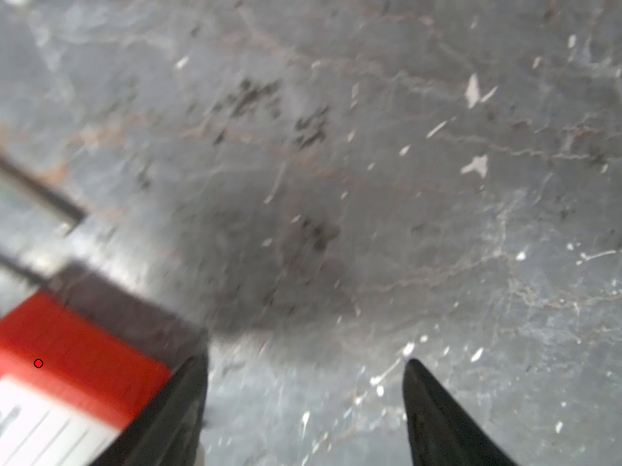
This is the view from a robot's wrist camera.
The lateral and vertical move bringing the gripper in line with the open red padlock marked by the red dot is 63 mm left and 24 mm up.
